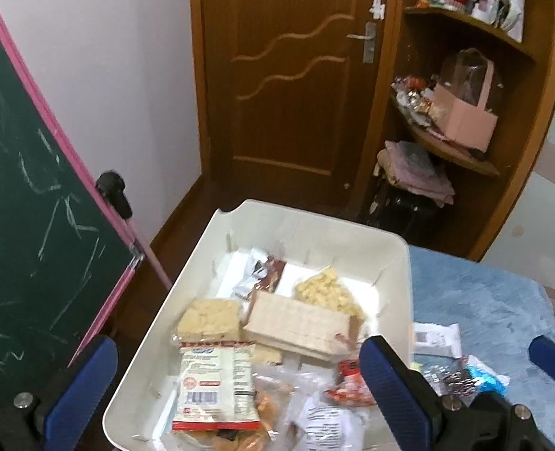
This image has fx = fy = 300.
Need the farther of the point at column 43, row 272 and the pale wafer pack @ column 297, row 322 from the camera. The point at column 43, row 272.
depth check: the dark brown wrapper @ column 266, row 274 vs the wooden door @ column 285, row 55, which is farther The wooden door.
How much farther than the point at column 281, row 213 is the point at column 300, row 21 from the camera? 68.8 cm.
How far is the point at column 275, row 447 away from the pale wafer pack @ column 297, row 322? 13.7 cm.
How far does the white bin @ column 393, row 286 lie from the point of view of this shot? 34.7 cm.
How far away from the viewer does the white crumpled packet @ column 321, row 446 sit? 19.8 cm.
So how far away from us is the point at column 275, row 447 in this picture? 18.9 cm.
What depth would a depth sensor at the camera report for the point at column 260, row 57? 121.5 cm.
